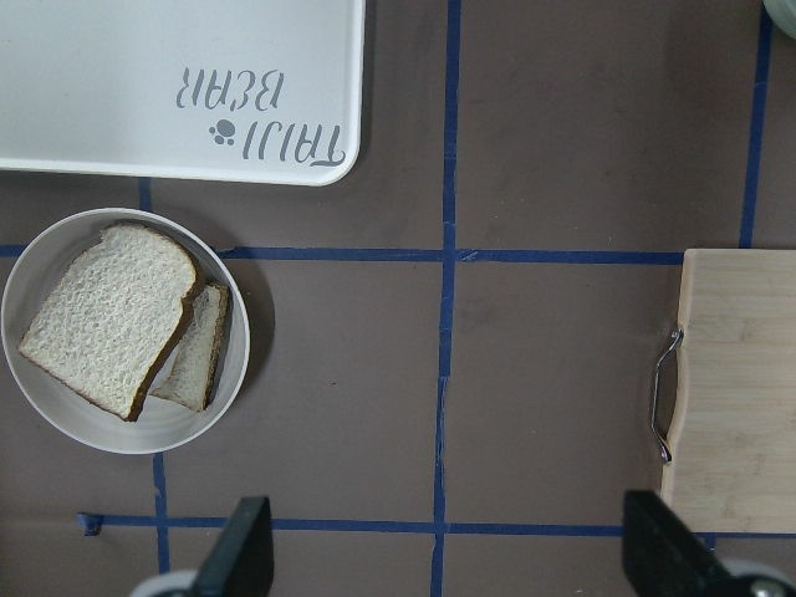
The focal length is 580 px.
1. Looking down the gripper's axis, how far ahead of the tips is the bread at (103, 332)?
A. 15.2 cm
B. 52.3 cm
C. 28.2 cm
C
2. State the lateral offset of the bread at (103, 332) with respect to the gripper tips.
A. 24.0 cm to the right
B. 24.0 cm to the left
B
